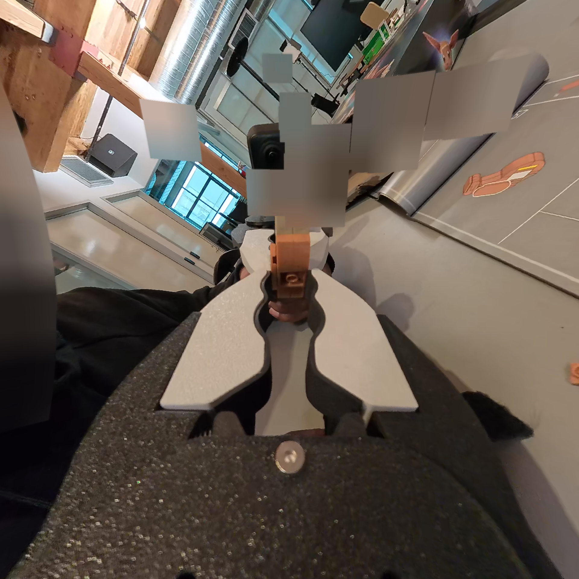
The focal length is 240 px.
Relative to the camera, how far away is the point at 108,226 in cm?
294.9

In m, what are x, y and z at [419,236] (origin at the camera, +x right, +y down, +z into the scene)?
(0.112, -0.046, 0.211)

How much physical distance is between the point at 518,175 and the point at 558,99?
0.212ft

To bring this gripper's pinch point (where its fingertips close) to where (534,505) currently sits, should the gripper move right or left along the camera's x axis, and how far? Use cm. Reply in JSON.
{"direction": "right", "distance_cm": 8.5}

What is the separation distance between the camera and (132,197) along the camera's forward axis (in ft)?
12.37

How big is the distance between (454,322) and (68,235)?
10.918ft

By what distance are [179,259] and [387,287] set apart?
3.48 meters

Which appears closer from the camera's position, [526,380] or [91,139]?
[526,380]

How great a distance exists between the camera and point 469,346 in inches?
5.09

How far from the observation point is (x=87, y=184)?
123.78 inches

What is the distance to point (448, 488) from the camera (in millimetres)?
46

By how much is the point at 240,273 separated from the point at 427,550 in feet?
0.84

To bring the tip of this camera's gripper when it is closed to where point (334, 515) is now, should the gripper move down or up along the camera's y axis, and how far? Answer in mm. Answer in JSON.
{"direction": "down", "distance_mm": 49}

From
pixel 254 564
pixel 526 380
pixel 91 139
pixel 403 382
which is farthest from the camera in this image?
pixel 91 139

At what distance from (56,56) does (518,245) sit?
12.558 ft

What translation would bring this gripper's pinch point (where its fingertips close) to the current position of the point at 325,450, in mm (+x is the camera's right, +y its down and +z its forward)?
(8, 43, -93)

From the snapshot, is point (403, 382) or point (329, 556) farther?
point (403, 382)

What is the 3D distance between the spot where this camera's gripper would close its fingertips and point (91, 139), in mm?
5181

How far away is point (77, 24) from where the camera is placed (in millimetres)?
2197

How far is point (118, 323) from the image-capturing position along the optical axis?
12.51 inches

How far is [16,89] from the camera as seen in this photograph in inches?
93.70

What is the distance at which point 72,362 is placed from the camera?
24.7 centimetres

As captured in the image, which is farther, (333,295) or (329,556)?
(333,295)

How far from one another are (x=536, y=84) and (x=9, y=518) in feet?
1.56

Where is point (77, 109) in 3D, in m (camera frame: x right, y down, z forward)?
(-2.337, -1.988, 2.676)

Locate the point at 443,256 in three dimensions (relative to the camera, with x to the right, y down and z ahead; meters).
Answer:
(0.112, -0.024, 0.176)

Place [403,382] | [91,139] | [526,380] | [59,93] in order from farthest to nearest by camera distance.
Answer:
[91,139] > [59,93] > [526,380] > [403,382]
